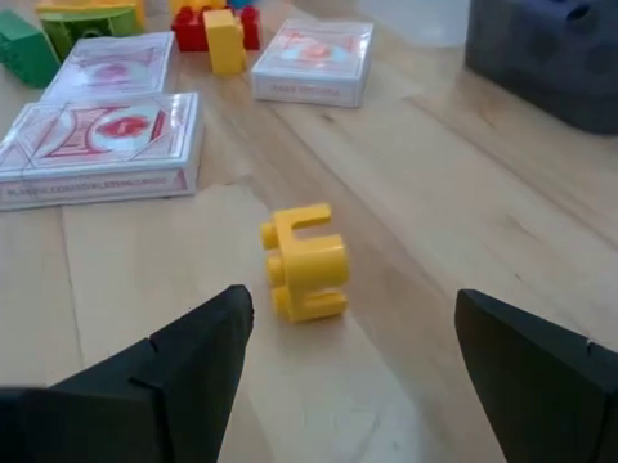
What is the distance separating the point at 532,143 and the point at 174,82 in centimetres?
21.9

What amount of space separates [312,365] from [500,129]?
17.8 centimetres

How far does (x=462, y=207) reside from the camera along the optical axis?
0.189 metres

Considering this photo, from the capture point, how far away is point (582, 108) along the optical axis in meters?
0.225

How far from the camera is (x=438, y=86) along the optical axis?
0.274m

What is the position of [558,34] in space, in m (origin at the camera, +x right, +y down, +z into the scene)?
(0.134, -0.106, 0.222)

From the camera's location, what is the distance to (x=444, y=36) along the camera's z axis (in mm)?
310

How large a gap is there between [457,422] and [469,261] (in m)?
0.066

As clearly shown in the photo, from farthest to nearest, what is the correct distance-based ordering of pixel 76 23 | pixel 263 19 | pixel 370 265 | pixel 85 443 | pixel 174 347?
pixel 263 19
pixel 76 23
pixel 370 265
pixel 174 347
pixel 85 443

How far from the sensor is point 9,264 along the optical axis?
168 millimetres

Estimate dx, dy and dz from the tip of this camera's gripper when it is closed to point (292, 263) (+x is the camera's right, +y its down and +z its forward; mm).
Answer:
(-17, -10, 20)

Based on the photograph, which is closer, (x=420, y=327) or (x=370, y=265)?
(x=420, y=327)

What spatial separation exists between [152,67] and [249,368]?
0.204 metres

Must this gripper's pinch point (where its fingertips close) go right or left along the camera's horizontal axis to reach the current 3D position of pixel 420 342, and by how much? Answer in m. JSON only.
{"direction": "right", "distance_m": 0.026}

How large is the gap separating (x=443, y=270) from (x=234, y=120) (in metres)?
0.151

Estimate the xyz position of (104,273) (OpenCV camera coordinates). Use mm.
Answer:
(-80, 16, 164)

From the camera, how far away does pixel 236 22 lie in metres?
0.278

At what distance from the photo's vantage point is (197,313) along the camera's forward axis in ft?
0.286

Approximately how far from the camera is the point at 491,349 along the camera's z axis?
0.286 ft

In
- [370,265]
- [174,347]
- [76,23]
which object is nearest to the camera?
[174,347]

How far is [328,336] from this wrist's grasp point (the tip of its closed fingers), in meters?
0.038

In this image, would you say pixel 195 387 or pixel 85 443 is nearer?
pixel 85 443

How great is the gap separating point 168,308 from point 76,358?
3.3 centimetres

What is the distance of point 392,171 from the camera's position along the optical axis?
8.20 inches

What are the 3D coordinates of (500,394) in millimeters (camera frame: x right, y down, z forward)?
(39, 33, 84)

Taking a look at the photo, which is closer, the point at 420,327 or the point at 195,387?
the point at 195,387

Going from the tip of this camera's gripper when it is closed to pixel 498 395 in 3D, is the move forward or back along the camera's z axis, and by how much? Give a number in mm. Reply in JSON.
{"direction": "back", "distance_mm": 24}
